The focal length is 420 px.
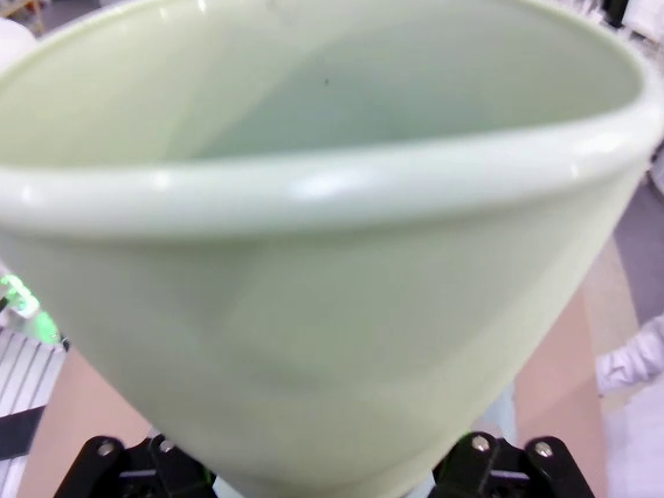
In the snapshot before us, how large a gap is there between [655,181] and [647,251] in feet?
2.429

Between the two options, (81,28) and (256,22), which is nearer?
(81,28)

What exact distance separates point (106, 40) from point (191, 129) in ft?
0.119

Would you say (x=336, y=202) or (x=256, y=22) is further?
(x=256, y=22)

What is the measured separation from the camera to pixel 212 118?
0.117m

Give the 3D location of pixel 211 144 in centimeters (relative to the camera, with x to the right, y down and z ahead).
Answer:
(-3.5, -3.1, 11.9)

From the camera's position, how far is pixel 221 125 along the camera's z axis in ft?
0.389

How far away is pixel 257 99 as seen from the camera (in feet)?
0.392

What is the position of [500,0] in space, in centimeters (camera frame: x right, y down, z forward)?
(4.2, -6.2, 8.7)

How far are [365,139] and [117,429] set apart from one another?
0.361m

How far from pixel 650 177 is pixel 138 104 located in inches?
119.40

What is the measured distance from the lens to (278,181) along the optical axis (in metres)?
0.033

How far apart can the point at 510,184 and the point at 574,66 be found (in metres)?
0.064

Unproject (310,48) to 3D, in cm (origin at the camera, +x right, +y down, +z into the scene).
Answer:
(-0.6, -5.9, 11.5)

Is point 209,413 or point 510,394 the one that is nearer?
point 209,413

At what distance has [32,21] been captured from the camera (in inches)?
88.84

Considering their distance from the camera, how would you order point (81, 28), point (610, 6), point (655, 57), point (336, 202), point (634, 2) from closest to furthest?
point (336, 202)
point (81, 28)
point (634, 2)
point (655, 57)
point (610, 6)

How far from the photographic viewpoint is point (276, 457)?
0.213ft

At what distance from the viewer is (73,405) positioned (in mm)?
344

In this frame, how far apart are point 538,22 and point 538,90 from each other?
1.7 centimetres

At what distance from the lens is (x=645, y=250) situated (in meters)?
1.783

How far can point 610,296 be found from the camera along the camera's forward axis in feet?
4.949

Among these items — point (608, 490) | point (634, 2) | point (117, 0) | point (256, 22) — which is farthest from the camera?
point (117, 0)
